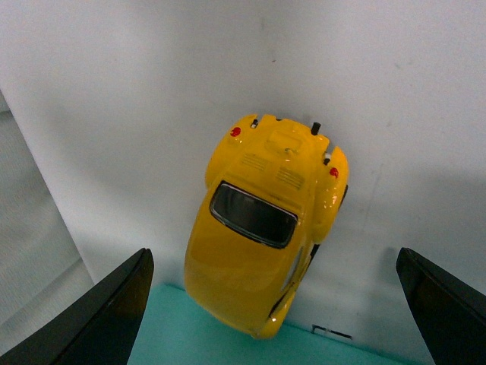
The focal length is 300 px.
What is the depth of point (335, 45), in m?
0.085
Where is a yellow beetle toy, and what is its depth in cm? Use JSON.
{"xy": [267, 223], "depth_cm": 8.0}
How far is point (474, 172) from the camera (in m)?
0.088
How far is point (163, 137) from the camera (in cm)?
12.7
